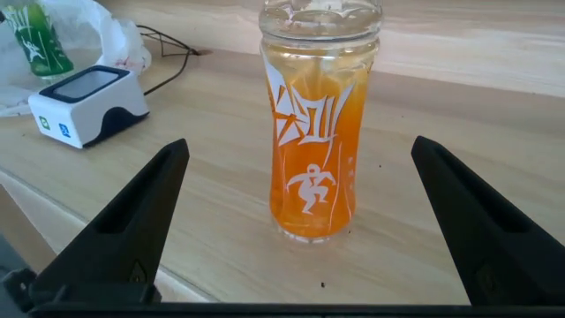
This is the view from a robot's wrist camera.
**Please report how much more distance separates the camera from the bottle at <315, 132> than from point <493, 236>.
a: 9 cm b: 18 cm**
a

**Find the depth of point <439, 52>.
a: 48 cm b: 78 cm**
a

**Has point <85, 283> got more than 10 cm of space between it and the camera?
a: Yes b: No**
b

**Tell me how far it is between point <168, 294> and the bottle at <315, 132>.
a: 10 cm b: 6 cm c: 4 cm d: 16 cm**
d

**does point <376, 126> sit closer to the lens than point <168, 294> does
a: No b: Yes**
a

